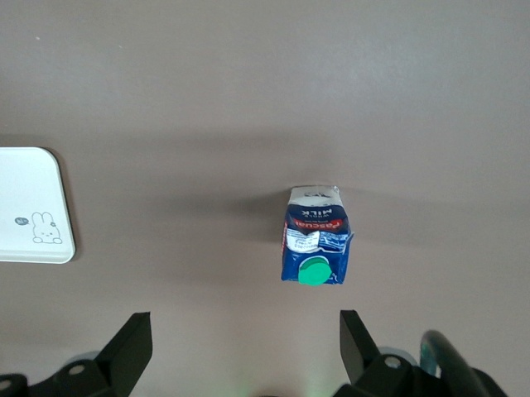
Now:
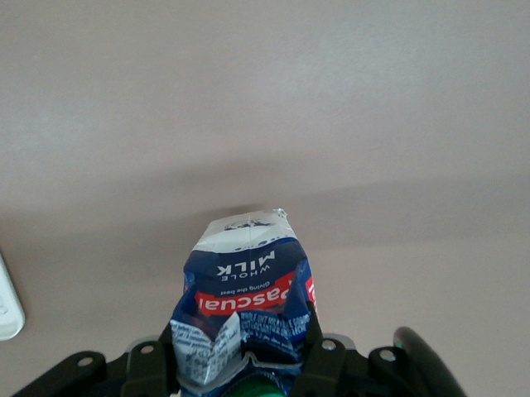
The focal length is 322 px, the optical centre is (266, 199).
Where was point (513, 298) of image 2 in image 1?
[465, 302]
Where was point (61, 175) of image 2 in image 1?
[123, 143]
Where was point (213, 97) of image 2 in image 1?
[255, 102]
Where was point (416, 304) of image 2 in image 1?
[387, 294]
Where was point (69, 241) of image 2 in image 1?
[121, 195]
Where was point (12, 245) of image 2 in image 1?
[75, 191]
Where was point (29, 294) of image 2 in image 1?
[81, 232]
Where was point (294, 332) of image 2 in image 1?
moved
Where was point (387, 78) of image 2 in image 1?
[396, 111]
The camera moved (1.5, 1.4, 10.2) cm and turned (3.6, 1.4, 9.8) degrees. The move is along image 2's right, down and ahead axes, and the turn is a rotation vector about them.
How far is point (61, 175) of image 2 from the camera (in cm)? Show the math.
Same point in image 1: (123, 143)
Lens distortion: small
Corrected for the turn = (123, 143) rotated by (-3.6, -1.4, -9.8) degrees = (109, 189)
Disparity in x = 109 - 61 = 48 px
Pixels from centre = 109 - 266 = -157 px
Depth = (focal length * move right - pixels from centre * move ahead) / disparity = (322 * 1.5 - (-157) * 10.2) / 48 = (483 - (-1601.4)) / 48 = 2084.4 / 48 = 43.4 cm
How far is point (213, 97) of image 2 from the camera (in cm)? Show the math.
Same point in image 1: (255, 102)
Lens distortion: small
Corrected for the turn = (255, 102) rotated by (-3.6, -1.4, -9.8) degrees = (233, 127)
Disparity in y = 127 - 97 = 30 px
Pixels from centre = 127 - 199 = -72 px
Depth = (focal length * move down - pixels from centre * move ahead) / disparity = (322 * 1.4 - (-72) * 10.2) / 30 = (450.8 - (-734.4)) / 30 = 1185.2 / 30 = 39.5 cm
